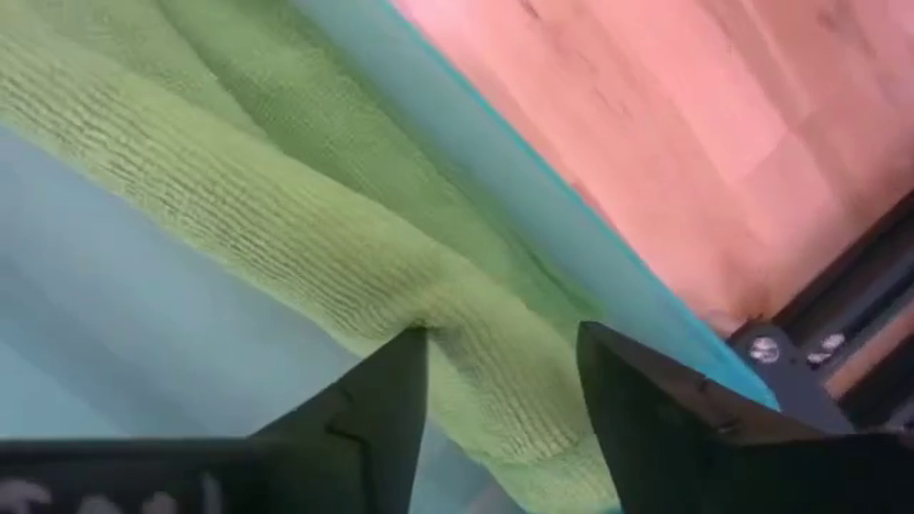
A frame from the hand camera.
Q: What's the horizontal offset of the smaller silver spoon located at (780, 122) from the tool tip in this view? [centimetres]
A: I don't see any smaller silver spoon in this image.
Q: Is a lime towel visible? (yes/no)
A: yes
